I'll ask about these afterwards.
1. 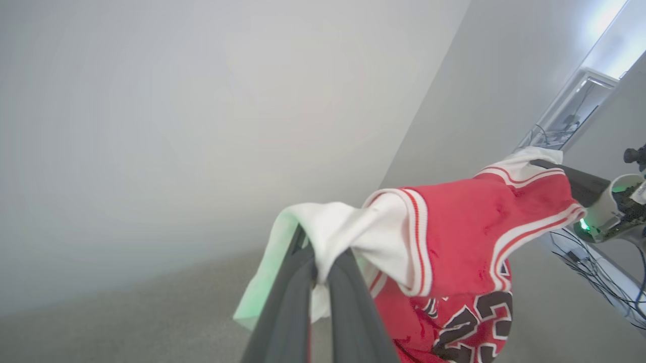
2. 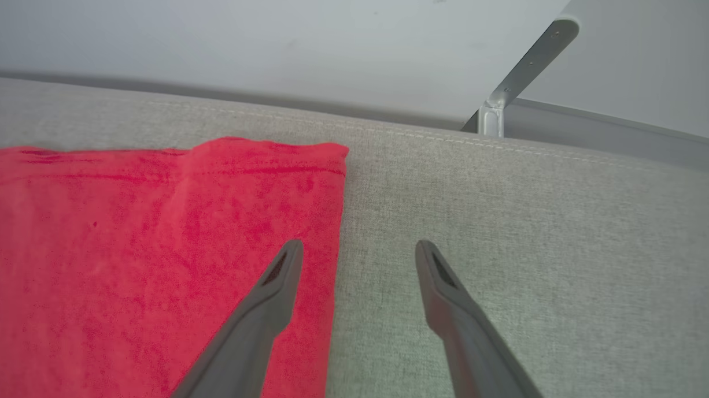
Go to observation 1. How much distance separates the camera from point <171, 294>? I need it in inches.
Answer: About 12.1 inches from the camera.
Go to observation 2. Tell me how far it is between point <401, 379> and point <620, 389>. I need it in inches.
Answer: Somewhere around 4.8 inches.
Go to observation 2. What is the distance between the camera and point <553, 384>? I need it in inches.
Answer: I'd say 5.9 inches.
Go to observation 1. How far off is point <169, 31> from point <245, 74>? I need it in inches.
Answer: Approximately 3.6 inches.
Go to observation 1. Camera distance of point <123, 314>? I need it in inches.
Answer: I'd estimate 10.8 inches.
